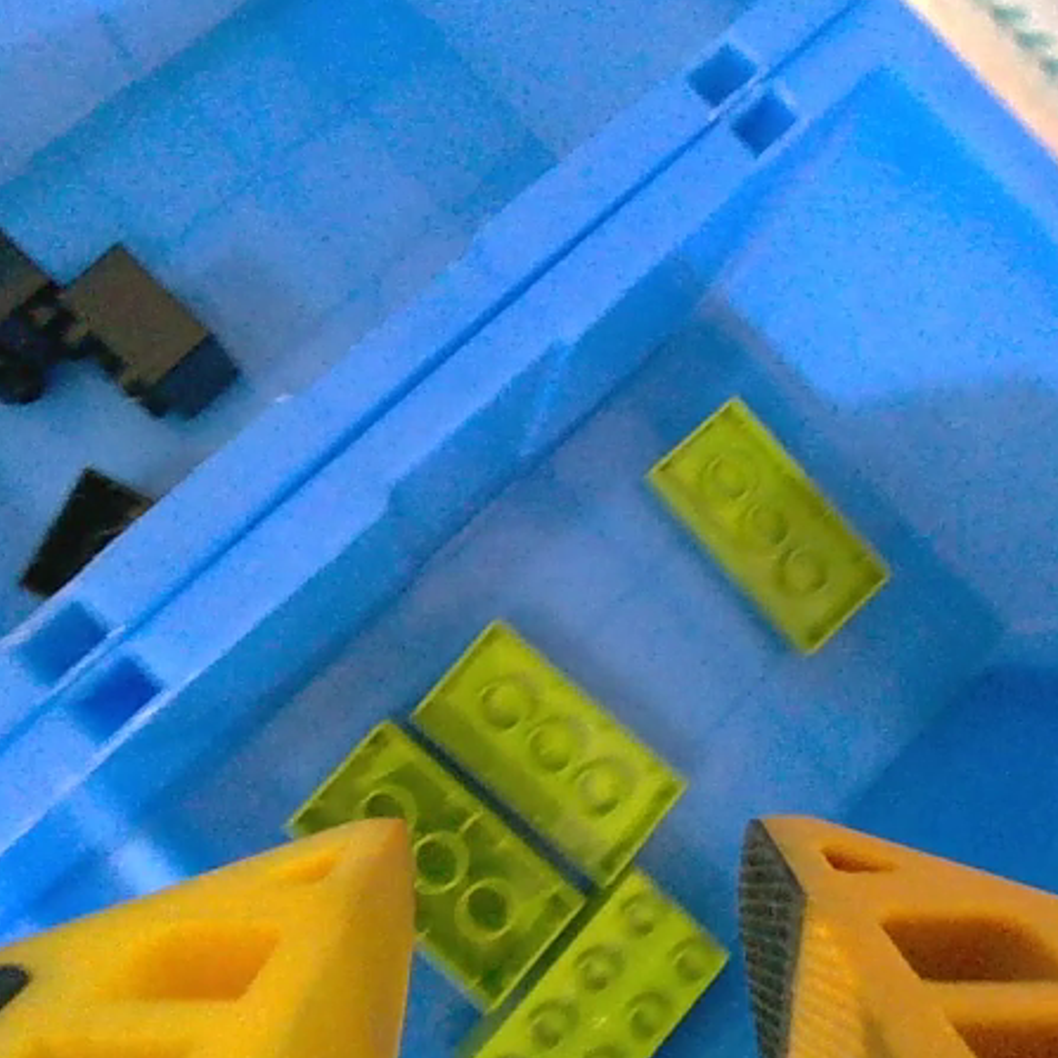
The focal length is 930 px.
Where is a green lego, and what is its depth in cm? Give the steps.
Position in the image: (495, 905)
Opposite edges: (336, 772), (537, 955)
Size in pixels = √((537 - 336)² + (955 - 772)²) = 272 px
Actual size ≈ 6.3 cm
Distance = focal length · actual size / size in pixels = 930 · 6.3 / 272 = 21.5 cm
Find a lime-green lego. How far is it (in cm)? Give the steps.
Position in the image: (732, 481)
Opposite edges: (690, 437), (849, 616)
Size in pixels = √((849 - 690)² + (616 - 437)²) = 239 px
Actual size ≈ 6.4 cm
Distance = focal length · actual size / size in pixels = 930 · 6.4 / 239 = 24.9 cm
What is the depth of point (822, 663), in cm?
25.5
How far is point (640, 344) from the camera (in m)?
0.223
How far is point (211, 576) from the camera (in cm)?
13.1
